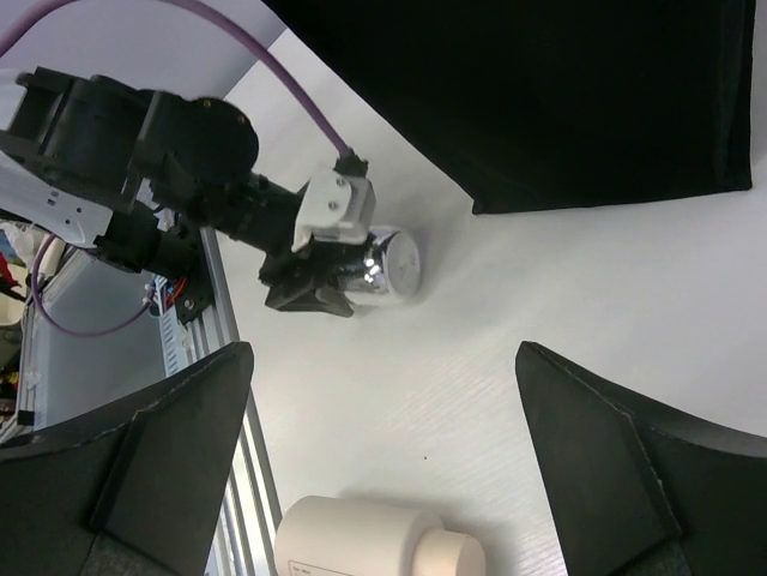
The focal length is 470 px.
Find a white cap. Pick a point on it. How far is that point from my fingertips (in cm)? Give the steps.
Where the fingertips would meet: at (382, 354), depth ≈ 14.9 cm
White cap: at (446, 552), depth ≈ 30.6 cm
Forward = object depth − fingertip depth = 30.6 − 14.9 = 15.7 cm
Right of the fingertips ≈ 4.0 cm
Down from the fingertips ≈ 15.1 cm
Straight-line distance = √(forward² + right² + down²) = √(15.7² + 4.0² + 15.1²) = 22.1 cm
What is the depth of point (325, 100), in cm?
64.2
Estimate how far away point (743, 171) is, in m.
0.316
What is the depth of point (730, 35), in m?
0.221
